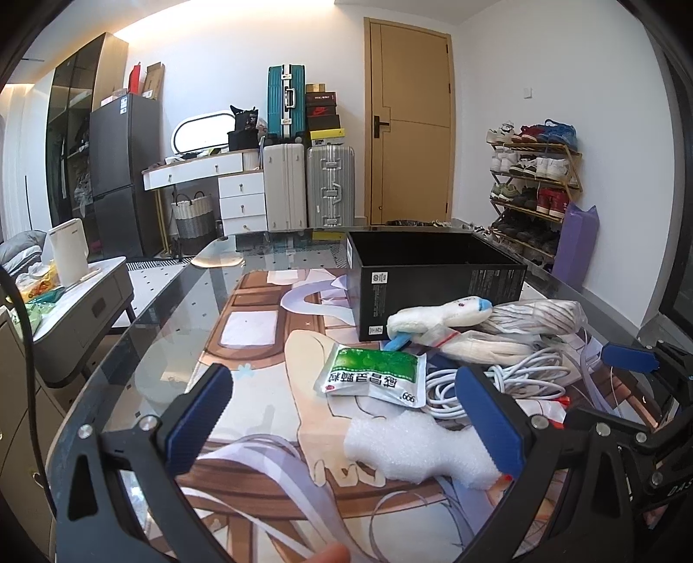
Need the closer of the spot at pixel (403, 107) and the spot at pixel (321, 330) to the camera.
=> the spot at pixel (321, 330)
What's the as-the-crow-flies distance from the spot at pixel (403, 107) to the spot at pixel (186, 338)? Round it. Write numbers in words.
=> two hundred sixty-one centimetres
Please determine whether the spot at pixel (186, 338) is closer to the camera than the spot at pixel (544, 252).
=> yep
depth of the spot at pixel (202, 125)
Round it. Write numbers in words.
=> one hundred seventy-three centimetres
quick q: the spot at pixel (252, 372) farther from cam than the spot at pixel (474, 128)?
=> nope
